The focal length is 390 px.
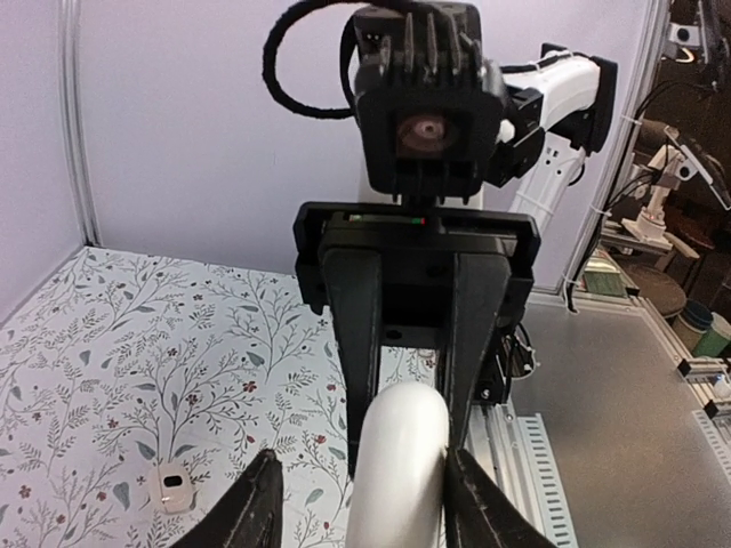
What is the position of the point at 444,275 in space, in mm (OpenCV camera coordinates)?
(31, 3, 146)

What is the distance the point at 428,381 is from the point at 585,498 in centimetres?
26.4

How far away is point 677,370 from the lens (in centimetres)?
57.0

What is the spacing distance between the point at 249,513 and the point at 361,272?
0.088m

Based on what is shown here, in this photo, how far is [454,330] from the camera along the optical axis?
12.2 cm

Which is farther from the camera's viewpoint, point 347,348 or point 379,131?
point 347,348

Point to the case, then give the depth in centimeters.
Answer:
(173, 490), 30.6 centimeters

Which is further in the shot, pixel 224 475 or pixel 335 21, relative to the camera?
pixel 335 21

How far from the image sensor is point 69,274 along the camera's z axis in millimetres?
584

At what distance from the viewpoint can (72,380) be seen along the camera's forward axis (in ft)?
1.327

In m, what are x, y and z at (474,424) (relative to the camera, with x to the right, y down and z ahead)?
(0.143, 0.197, 0.455)

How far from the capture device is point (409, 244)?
139mm

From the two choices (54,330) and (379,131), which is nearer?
(379,131)

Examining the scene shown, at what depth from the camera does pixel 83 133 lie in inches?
24.14

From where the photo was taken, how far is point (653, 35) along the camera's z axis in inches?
17.85

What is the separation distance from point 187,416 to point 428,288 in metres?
0.380

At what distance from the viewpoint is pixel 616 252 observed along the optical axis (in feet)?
3.565

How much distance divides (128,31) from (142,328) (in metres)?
0.518
